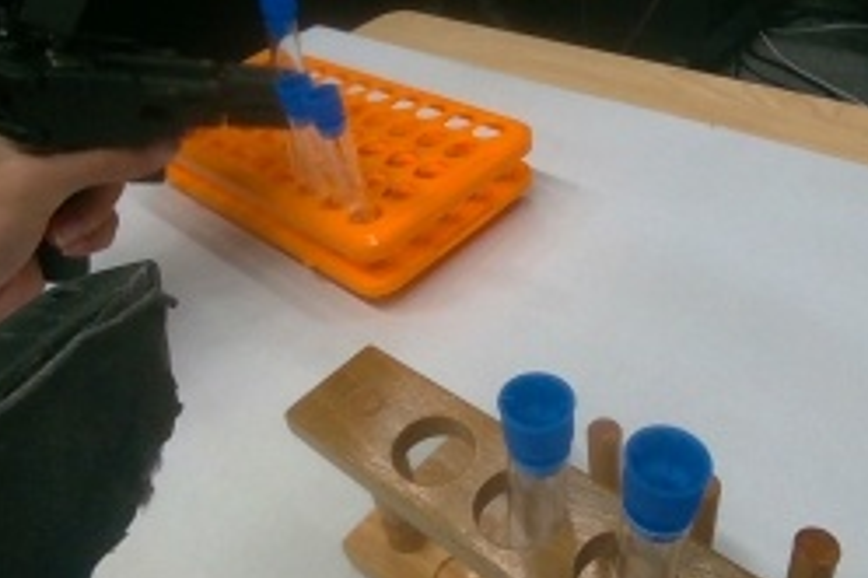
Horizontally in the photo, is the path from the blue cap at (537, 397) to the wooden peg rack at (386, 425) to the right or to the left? left
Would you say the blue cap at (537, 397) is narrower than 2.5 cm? yes
